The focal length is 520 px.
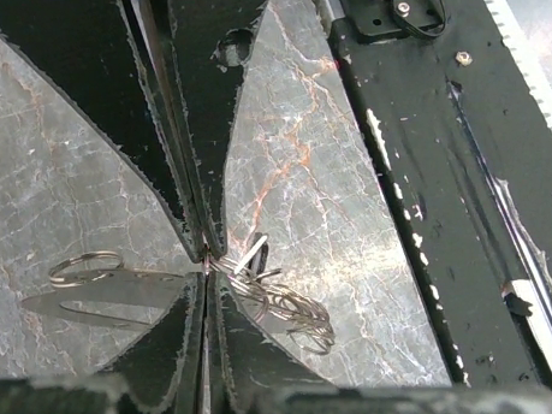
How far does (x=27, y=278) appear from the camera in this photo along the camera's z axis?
0.981 feet

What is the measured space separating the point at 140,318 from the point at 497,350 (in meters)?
0.206

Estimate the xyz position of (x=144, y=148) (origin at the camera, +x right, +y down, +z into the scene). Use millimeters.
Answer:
(-29, -13, 113)

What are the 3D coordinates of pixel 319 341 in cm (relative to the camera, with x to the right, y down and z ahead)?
(2.4, 7.7, 30.1)

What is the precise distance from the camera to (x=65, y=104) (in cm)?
34.5

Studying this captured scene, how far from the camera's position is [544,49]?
1.282ft

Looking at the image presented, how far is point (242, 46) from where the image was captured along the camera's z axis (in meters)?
0.099

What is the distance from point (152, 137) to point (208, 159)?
1.6 cm

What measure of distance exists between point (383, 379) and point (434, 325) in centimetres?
4.5

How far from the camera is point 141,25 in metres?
0.086

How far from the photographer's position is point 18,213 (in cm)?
31.3

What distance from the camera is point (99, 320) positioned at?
29.4 centimetres

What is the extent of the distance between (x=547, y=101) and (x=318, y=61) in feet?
0.511

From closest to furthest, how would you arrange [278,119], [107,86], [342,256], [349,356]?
1. [107,86]
2. [349,356]
3. [342,256]
4. [278,119]

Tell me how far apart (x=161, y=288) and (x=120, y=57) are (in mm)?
233

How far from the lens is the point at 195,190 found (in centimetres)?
13.1

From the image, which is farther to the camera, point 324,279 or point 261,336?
point 324,279

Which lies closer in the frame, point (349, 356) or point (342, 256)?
point (349, 356)

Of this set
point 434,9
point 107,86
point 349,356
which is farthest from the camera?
point 434,9

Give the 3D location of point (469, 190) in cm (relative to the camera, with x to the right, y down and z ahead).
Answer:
(12.1, -1.0, 34.6)

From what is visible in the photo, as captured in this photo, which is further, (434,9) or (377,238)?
(434,9)

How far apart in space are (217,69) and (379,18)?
0.312 meters

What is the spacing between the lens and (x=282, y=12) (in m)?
0.389
